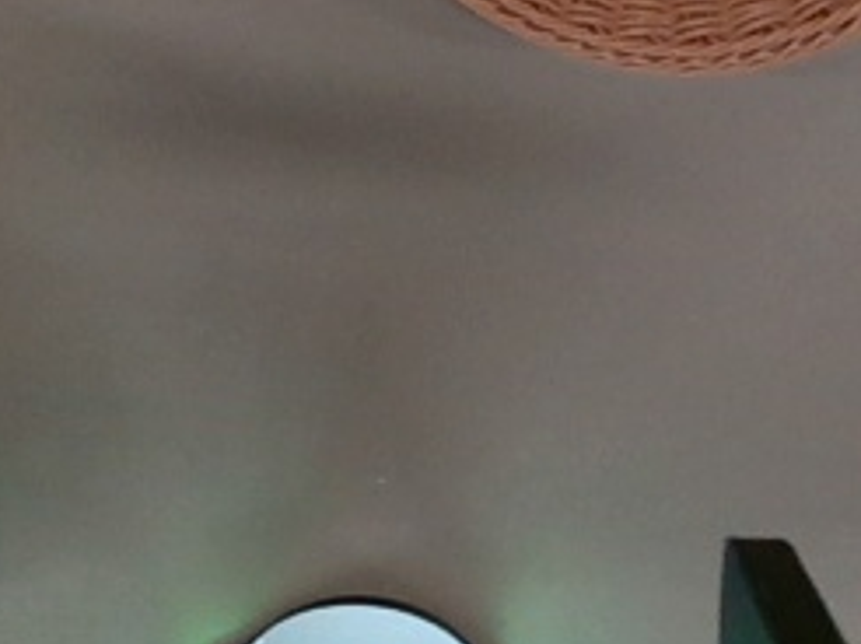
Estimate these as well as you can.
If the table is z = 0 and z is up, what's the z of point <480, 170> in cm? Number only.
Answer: 0.0
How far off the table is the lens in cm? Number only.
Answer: 56.6
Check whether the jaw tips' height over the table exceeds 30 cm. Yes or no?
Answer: Yes.
